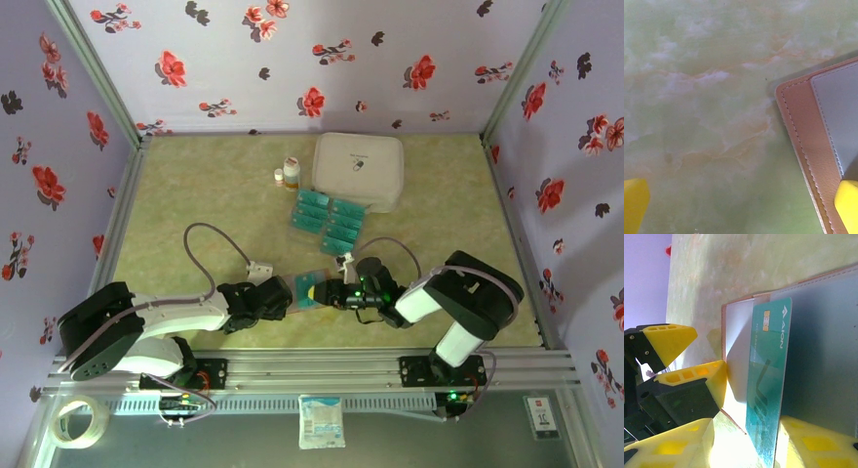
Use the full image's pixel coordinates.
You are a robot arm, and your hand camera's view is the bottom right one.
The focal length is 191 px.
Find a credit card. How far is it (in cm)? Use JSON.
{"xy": [767, 380], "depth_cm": 10.1}
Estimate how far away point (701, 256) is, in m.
0.271
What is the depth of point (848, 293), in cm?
8.2
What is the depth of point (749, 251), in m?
0.156
